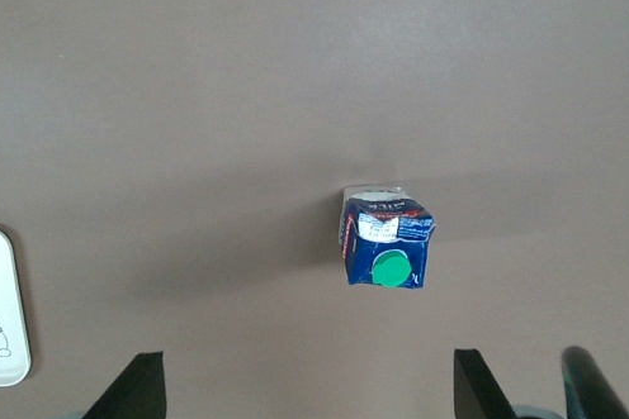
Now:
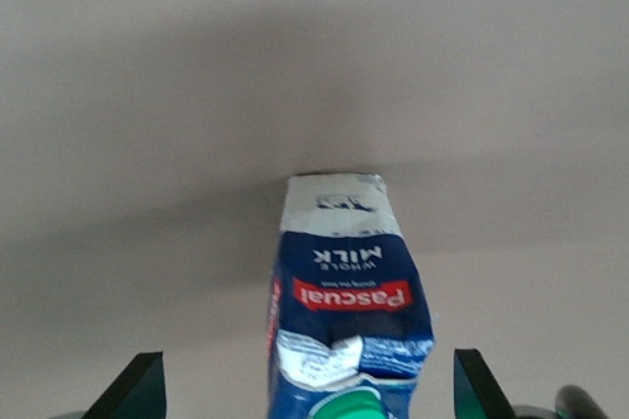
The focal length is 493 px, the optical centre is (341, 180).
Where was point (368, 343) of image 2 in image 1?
[401, 220]
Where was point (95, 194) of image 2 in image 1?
[220, 201]
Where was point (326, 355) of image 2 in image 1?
[381, 223]
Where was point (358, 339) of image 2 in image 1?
[396, 219]
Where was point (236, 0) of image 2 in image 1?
[316, 82]
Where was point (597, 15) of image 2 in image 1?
[523, 88]
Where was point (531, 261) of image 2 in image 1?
[503, 248]
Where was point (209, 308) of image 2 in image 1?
[286, 284]
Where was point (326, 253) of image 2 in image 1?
[374, 205]
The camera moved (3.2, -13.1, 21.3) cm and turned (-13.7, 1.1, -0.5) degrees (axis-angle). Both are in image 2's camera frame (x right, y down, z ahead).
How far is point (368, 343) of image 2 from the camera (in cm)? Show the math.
In image 1: (401, 220)
Lens distortion: small
Without the rotation = (401, 220) rotated by (13.7, -1.1, 0.5) degrees = (392, 102)
Shift in y = 102 - 343 = -241 px
Pixels from centre = 102 - 180 = -78 px
Depth = (focal length · move down - pixels from centre · move ahead) / shift = (493 · (-13.1) - (-78) · 21.3) / (-241) = (-6458.3 - (-1661.4)) / (-241) = -4796.9 / (-241) = 19.9 cm
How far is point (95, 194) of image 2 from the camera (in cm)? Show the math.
In image 1: (220, 201)
Lens distortion: small
Without the rotation = (220, 201) rotated by (13.7, -1.1, 0.5) degrees = (208, 81)
Shift in x = 208 - 95 = 113 px
Pixels from centre = 208 - 341 = -133 px
Depth = (focal length · move right - pixels from centre · move ahead) / shift = (493 · 3.2 - (-133) · 21.3) / 113 = (1577.6 - (-2832.9)) / 113 = 4410.5 / 113 = 39.0 cm
